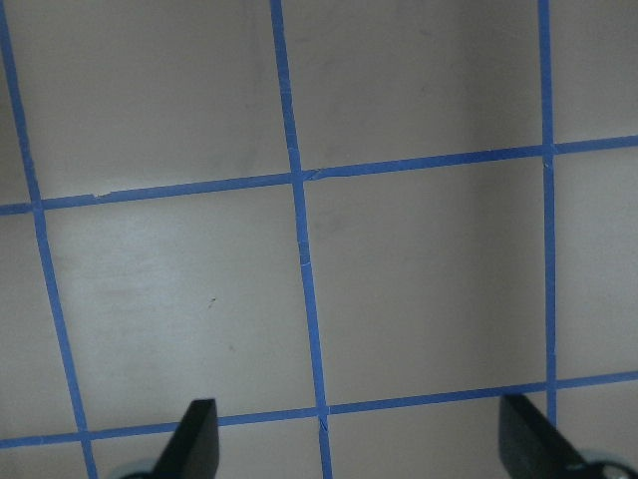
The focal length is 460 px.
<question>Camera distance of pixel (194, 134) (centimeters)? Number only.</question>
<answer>42.7</answer>
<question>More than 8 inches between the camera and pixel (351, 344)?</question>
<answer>yep</answer>
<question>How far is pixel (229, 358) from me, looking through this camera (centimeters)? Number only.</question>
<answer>46.6</answer>
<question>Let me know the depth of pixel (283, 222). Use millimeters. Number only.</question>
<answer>443</answer>
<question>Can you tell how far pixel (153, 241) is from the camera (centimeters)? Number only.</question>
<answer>44.4</answer>
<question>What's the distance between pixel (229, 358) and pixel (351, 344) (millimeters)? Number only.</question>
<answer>123</answer>
